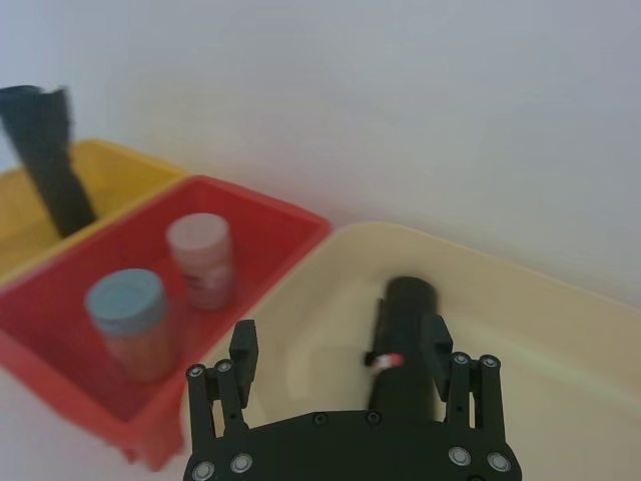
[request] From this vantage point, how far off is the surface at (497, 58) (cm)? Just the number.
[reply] 28.0
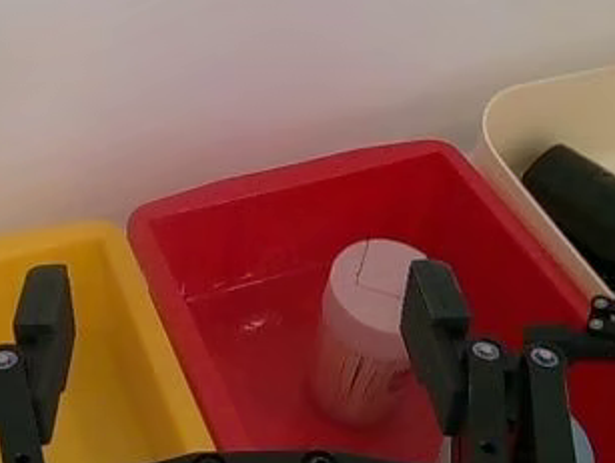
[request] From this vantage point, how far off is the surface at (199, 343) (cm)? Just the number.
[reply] 33.9
